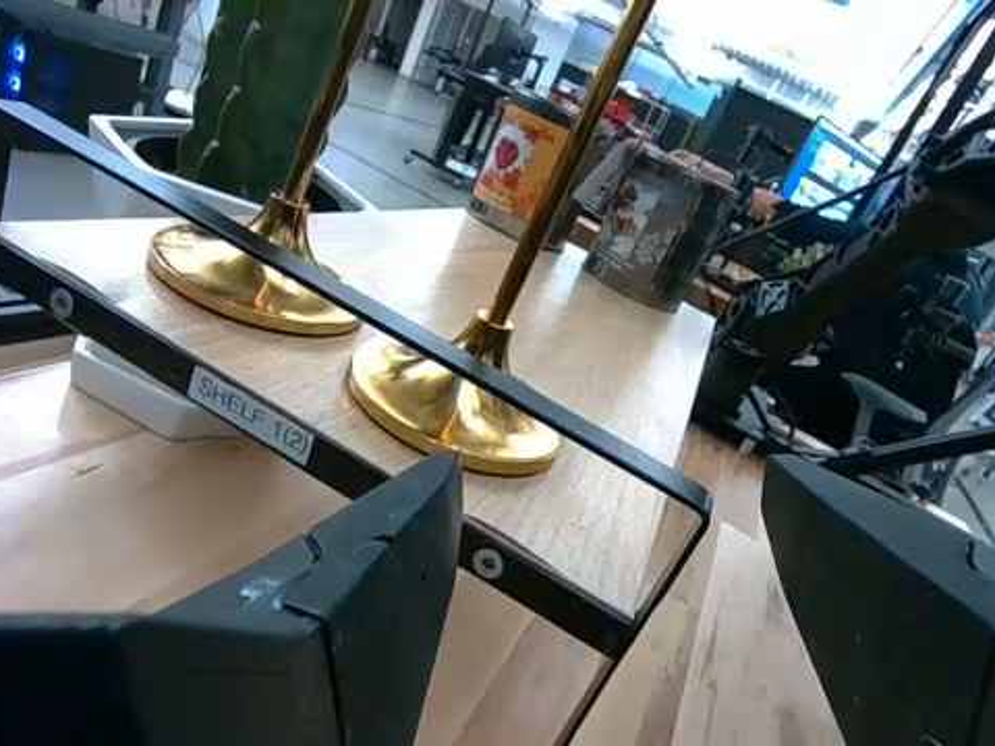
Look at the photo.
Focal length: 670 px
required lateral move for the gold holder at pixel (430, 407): left
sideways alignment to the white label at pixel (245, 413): left: 88 mm
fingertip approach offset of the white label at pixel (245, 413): 57 mm
